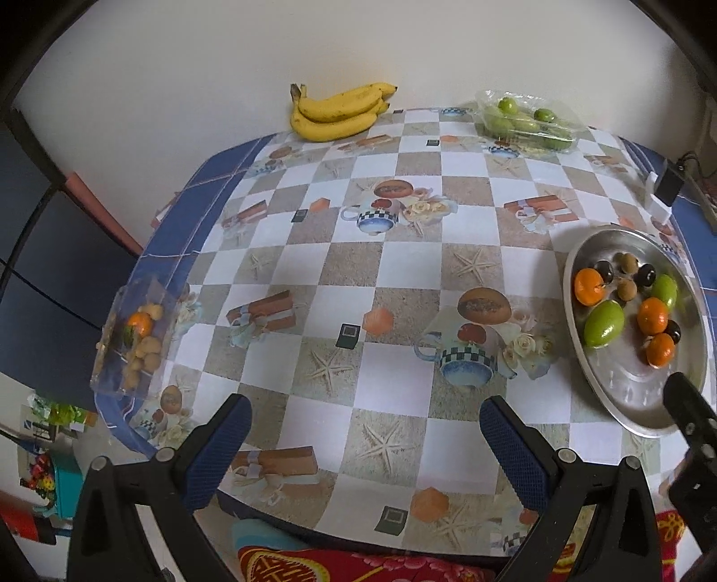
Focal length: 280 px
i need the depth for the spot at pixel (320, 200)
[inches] Approx. 14.3 in.
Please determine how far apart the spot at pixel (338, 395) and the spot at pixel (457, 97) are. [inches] Approx. 22.5 in.
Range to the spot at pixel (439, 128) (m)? Approx. 0.390 m.
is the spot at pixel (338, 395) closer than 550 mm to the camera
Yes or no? Yes.
